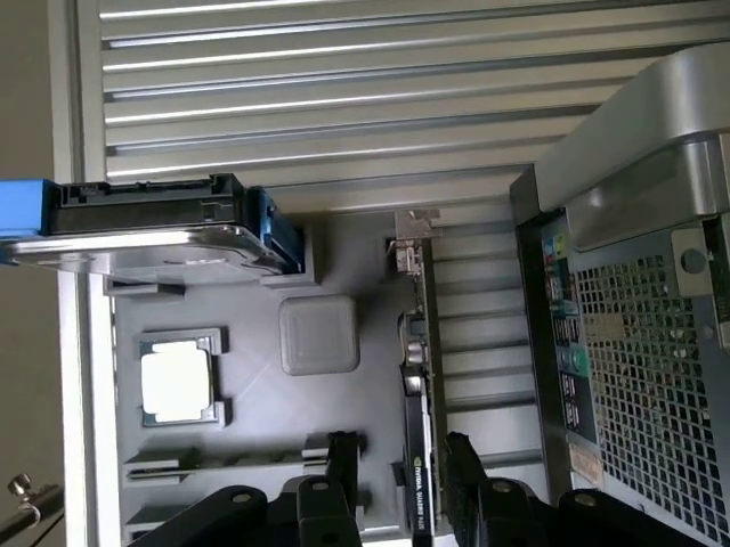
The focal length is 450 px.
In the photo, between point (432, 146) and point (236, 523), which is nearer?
point (236, 523)

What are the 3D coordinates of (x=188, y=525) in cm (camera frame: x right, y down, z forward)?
(-3.3, 4.6, 8.3)

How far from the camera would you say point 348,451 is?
4.81 inches

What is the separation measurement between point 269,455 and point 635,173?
0.261 metres

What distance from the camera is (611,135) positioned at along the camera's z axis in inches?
7.24

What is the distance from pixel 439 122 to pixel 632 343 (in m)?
0.197

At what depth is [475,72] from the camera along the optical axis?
327 mm

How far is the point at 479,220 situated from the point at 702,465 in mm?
189

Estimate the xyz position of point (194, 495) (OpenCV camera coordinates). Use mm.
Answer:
(-111, 142, 292)

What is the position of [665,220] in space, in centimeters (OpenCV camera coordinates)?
(11.6, -2.2, 17.1)

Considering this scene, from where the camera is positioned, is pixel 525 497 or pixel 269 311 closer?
pixel 525 497

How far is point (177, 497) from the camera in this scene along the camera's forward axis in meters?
0.292

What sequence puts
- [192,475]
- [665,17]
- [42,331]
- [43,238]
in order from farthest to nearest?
[42,331] > [665,17] > [192,475] > [43,238]

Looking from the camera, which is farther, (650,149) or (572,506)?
(650,149)

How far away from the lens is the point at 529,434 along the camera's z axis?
30.2 cm

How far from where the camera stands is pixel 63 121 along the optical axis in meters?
0.319

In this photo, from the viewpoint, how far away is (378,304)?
0.308 metres

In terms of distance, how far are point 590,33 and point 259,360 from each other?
13.36 inches

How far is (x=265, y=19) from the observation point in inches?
13.00

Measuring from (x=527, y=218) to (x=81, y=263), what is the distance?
24.3 cm

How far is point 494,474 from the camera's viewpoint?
0.981 feet

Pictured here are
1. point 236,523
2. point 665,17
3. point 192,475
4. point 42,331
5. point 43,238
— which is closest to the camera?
point 236,523

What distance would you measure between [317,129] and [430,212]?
168 millimetres
